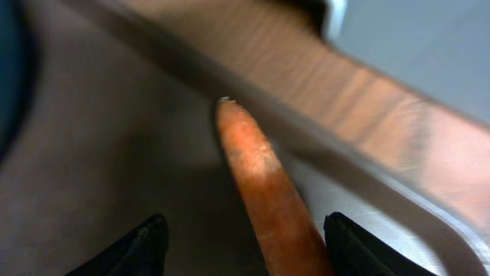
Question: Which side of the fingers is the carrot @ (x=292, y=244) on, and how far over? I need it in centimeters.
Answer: Right: 1.7 centimetres

